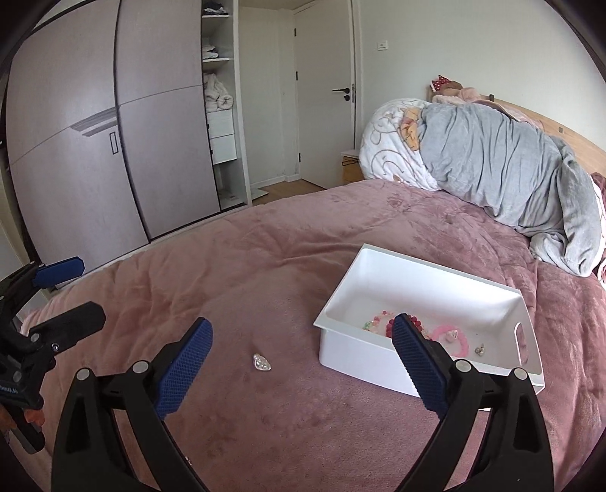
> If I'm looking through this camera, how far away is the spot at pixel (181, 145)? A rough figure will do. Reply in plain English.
The spot at pixel (181, 145) lies at roughly 128cm from the camera.
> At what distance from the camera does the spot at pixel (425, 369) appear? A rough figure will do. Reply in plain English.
Along the camera's viewing axis, the spot at pixel (425, 369) is 7cm out.
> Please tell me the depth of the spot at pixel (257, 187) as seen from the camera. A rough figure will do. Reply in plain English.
The z-distance from the camera to the spot at pixel (257, 187) is 241cm.
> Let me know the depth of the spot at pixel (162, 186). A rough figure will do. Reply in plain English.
Seen from the camera, the spot at pixel (162, 186) lies at a depth of 132cm.
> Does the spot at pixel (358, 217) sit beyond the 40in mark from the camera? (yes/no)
No.
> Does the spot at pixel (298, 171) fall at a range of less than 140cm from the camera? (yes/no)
No.
